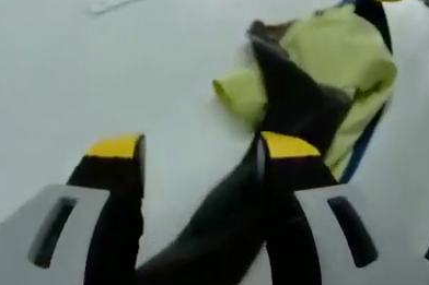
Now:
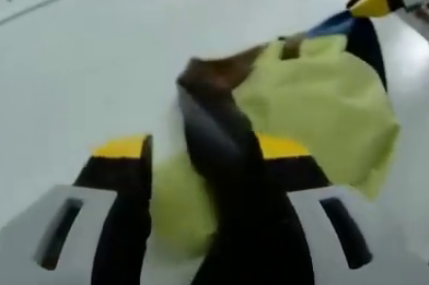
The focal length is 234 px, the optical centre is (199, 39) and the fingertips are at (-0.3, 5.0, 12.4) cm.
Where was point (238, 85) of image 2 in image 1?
[282, 37]
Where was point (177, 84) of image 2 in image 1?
[246, 33]
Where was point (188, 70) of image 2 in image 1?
[252, 29]
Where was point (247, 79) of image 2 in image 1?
[290, 32]
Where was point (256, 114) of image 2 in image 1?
[293, 50]
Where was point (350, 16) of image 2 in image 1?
out of view
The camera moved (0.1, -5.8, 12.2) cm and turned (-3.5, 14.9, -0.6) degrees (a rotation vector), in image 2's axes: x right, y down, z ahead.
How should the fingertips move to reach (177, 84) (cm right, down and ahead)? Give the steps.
In image 1: (246, 33)
Lens distortion: small
Corrected for the turn = (246, 33) rotated by (3.5, -14.9, 0.6) degrees = (185, 19)
Disparity in y = 19 - 84 = -65 px
Pixels from centre = 19 - 39 = -20 px
Depth = (focal length * move down - pixels from centre * move ahead) / disparity = (234 * (-5.8) - (-20) * 12.2) / (-65) = (-1357.2 - (-244)) / (-65) = -1113.2 / (-65) = 17.1 cm
Right of the camera = (x - centre x) * depth / focal length = (177 - 199) * 17.1 / 234 = -1.6 cm
Down from the camera = (y - centre y) * depth / focal length = (84 - 39) * 17.1 / 234 = 3.3 cm
Offset = (right, down, depth) - fingertips = (-1.6, 3.3, 17.1) - (-0.3, 5.0, 12.4) = (-1.3, -1.7, 4.7) cm
Is that point where the fingertips would close? no
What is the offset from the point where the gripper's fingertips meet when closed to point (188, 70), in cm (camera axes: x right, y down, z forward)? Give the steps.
In image 1: (252, 29)
Lens distortion: small
Corrected for the turn = (252, 29) rotated by (3.5, -14.9, 0.6) degrees = (191, 15)
Disparity in y = 15 - 70 = -55 px
Pixels from centre = 15 - 39 = -24 px
Depth = (focal length * move down - pixels from centre * move ahead) / disparity = (234 * (-5.8) - (-24) * 12.2) / (-55) = (-1357.2 - (-292.8)) / (-55) = -1064.4 / (-55) = 19.4 cm
Right of the camera = (x - centre x) * depth / focal length = (188 - 199) * 19.4 / 234 = -0.9 cm
Down from the camera = (y - centre y) * depth / focal length = (70 - 39) * 19.4 / 234 = 2.6 cm
Offset = (right, down, depth) - fingertips = (-0.9, 2.6, 19.4) - (-0.3, 5.0, 12.4) = (-0.6, -2.4, 7.0) cm
Is that point where the fingertips would close? no
